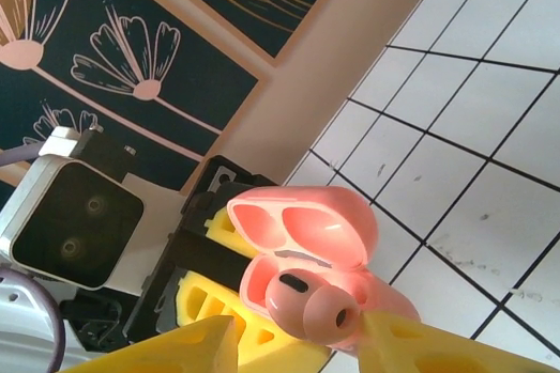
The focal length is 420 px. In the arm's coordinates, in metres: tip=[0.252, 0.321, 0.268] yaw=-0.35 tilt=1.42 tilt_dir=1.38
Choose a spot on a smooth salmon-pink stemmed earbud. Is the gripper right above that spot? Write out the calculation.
Smooth salmon-pink stemmed earbud: at (309, 308)
Spot straight below the gripper: (296, 334)
Offset right in the picture ~ 0.006 m
Offset up in the picture ~ 0.004 m
Picture right, in the arm's axes = (cos(yaw), sin(yaw)) = (cos(-0.35), sin(-0.35)) = (0.939, -0.343)
Picture up, in the arm's axes = (-sin(yaw), cos(yaw)) = (0.343, 0.939)
Move = offset right * picture right + offset up * picture up = 0.006 * (0.939, -0.343) + 0.004 * (0.343, 0.939) = (0.007, 0.002) m
Target = tip + move = (0.252, 0.321) + (0.007, 0.002) = (0.259, 0.323) m
Distance to move = sqrt(0.007**2 + 0.002**2) = 0.007 m
Lined up (within 0.02 m)? 0.007 < 0.02, so yes
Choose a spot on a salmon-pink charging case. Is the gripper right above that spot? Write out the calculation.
Salmon-pink charging case: at (319, 230)
Spot straight below the gripper: (296, 334)
Offset right in the picture ~ 0.006 m
Offset up in the picture ~ 0.031 m
Picture right, in the arm's axes = (cos(yaw), sin(yaw)) = (cos(-0.35), sin(-0.35)) = (0.939, -0.343)
Picture up, in the arm's axes = (-sin(yaw), cos(yaw)) = (0.343, 0.939)
Move = offset right * picture right + offset up * picture up = 0.006 * (0.939, -0.343) + 0.031 * (0.343, 0.939) = (0.016, 0.027) m
Target = tip + move = (0.252, 0.321) + (0.016, 0.027) = (0.268, 0.348) m
Distance to move = sqrt(0.016**2 + 0.027**2) = 0.031 m
Lined up (within 0.02 m)? 0.031 >= 0.02, so no
